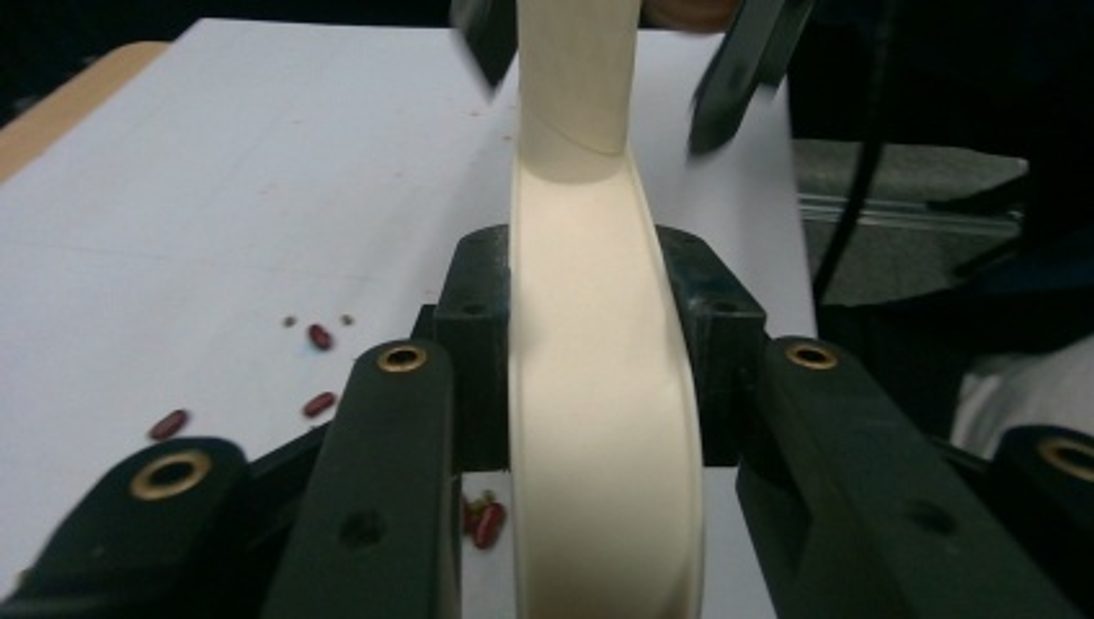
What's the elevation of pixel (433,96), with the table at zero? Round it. 0.00m.
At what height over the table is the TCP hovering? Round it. 0.13m.
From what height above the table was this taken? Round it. 0.21m.
